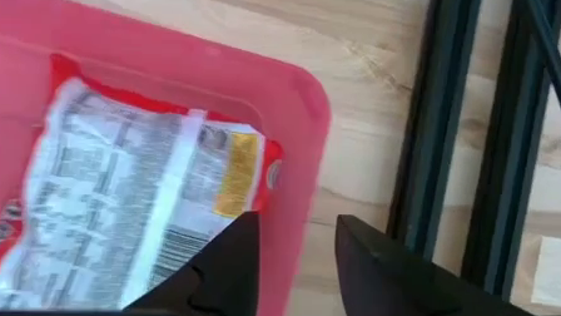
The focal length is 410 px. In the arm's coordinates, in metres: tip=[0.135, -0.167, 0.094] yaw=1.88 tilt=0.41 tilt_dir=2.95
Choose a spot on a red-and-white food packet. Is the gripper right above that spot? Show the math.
Red-and-white food packet: pixel (149, 171)
Where the gripper would land: (248, 201)
Error right in the picture ≈ -0.045 m
Error up in the picture ≈ 0.014 m
Picture right, in the arm's axes = (cos(yaw), sin(yaw)) = (cos(1.88), sin(1.88)) = (-0.304, 0.953)
Picture up, in the arm's axes = (-sin(yaw), cos(yaw)) = (-0.953, -0.304)
Move = error right × picture right + error up × picture up = -0.045 × (-0.304, 0.953) + 0.014 × (-0.953, -0.304) = (0.000, -0.047) m
Goal = tip + move = (0.135, -0.167) + (0.000, -0.047) = (0.135, -0.214) m
Distance to move = √(0.000² + (-0.047)²) = 0.047 m
Lined up (within 0.02 m)? 0.047 ≥ 0.02, so no
